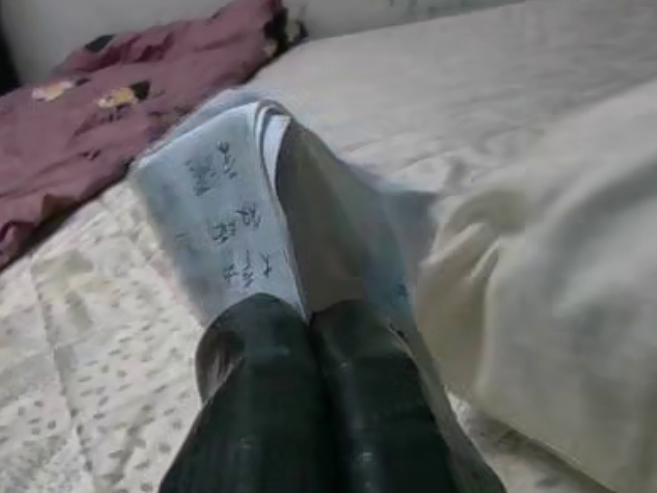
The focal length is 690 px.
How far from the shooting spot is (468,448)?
0.072m

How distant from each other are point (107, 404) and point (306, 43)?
122.1 centimetres

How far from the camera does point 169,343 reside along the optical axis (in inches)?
17.41

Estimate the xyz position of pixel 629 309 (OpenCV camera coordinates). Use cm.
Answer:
(8.9, 2.0, 21.4)

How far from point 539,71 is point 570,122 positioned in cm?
62.5

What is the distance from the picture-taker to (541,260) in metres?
0.239

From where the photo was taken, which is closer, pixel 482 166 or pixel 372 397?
pixel 372 397

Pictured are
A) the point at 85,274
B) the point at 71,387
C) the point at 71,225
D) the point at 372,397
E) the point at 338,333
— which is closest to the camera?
the point at 372,397

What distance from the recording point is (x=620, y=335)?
216 mm

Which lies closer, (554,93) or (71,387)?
(71,387)

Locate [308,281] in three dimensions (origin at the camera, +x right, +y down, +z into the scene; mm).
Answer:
(-3, 6, 112)

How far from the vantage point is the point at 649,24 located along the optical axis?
959 millimetres

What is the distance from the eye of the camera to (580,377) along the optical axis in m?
0.233

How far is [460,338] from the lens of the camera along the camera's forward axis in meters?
0.278

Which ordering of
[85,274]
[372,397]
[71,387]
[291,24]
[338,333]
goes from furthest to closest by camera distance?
[291,24], [85,274], [71,387], [338,333], [372,397]

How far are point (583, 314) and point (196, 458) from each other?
0.609ft

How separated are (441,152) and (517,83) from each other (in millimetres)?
223

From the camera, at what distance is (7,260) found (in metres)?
0.650

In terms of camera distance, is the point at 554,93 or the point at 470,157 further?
the point at 554,93

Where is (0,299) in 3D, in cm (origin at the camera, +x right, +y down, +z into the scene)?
(-28.8, 4.7, 57.3)

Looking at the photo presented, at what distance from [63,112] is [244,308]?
1.257m

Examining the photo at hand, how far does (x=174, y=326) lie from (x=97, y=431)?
109mm

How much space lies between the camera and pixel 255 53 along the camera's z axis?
133.0 centimetres
